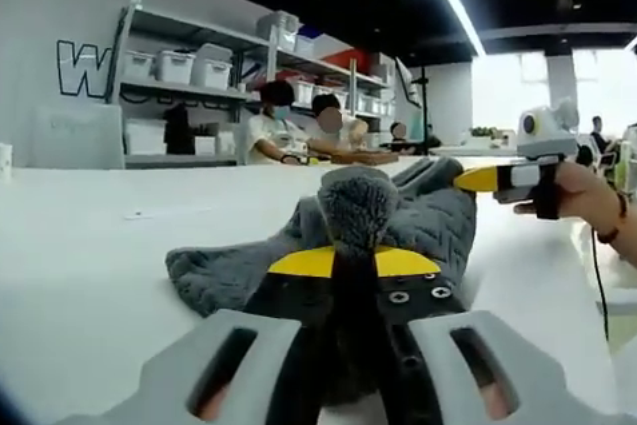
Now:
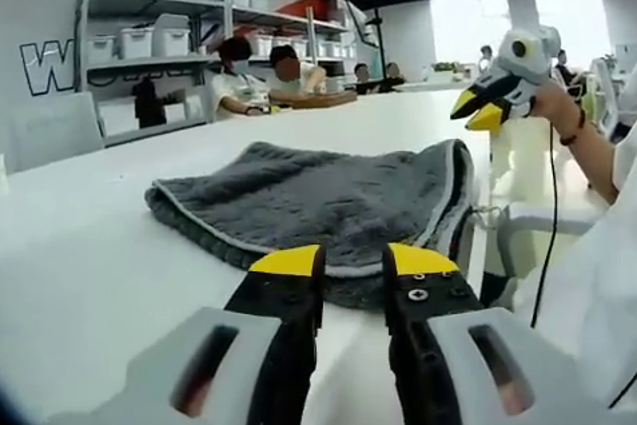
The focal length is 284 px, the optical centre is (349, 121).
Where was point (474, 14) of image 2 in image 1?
[514, 78]
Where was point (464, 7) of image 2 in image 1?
[504, 71]
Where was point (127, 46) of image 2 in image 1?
[166, 68]
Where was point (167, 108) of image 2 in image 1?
[197, 140]
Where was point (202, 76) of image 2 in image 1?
[238, 114]
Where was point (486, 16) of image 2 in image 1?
[525, 81]
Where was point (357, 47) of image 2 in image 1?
[397, 105]
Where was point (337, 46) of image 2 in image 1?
[376, 101]
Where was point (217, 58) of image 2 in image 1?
[256, 98]
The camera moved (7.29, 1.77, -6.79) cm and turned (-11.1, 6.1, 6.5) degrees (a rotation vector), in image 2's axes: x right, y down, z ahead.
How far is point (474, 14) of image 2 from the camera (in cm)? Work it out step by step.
Match in image 1: (514, 78)
Lens distortion: too large to triangulate
Estimated depth ≈ 518.3 cm
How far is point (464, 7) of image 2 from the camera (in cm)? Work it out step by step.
Match in image 1: (504, 71)
Lens distortion: too large to triangulate
Estimated depth ≈ 524.5 cm
